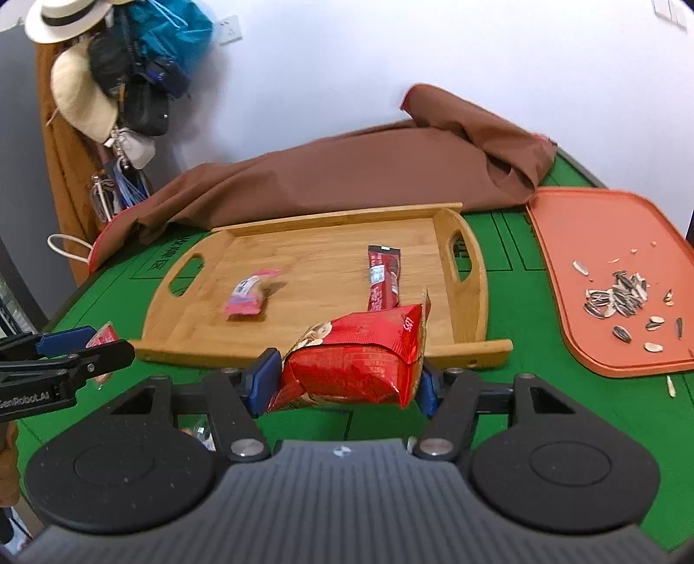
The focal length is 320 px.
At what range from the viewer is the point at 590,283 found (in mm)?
272

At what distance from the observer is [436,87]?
58.0cm

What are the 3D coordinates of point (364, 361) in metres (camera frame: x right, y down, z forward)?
(0.008, 0.029, 0.110)

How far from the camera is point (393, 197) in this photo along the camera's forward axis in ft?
1.478

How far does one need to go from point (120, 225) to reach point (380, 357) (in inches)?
23.82

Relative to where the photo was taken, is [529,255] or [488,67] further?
[488,67]

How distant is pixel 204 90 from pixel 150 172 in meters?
0.466

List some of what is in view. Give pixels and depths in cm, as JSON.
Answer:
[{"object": "orange mat", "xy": [564, 243], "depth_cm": 33.3}, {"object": "small pink candy packet", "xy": [250, 297], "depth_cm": 31.5}, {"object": "wooden tray", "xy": [289, 318], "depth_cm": 31.6}, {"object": "puffy red snack bag", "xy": [351, 360], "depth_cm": 11.2}, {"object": "long dark red stick sachet", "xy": [384, 278], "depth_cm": 30.8}]

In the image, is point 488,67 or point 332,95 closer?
point 488,67

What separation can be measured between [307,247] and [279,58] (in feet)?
2.457

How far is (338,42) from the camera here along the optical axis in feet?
2.463

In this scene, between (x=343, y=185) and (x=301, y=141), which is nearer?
(x=343, y=185)

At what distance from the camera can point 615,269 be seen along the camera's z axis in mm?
275

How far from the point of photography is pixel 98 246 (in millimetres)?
500

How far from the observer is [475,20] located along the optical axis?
0.620 m

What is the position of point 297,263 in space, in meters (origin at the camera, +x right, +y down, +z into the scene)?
(-0.055, -0.016, 0.390)

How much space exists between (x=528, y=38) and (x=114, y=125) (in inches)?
45.55

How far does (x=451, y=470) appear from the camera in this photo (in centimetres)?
4.8
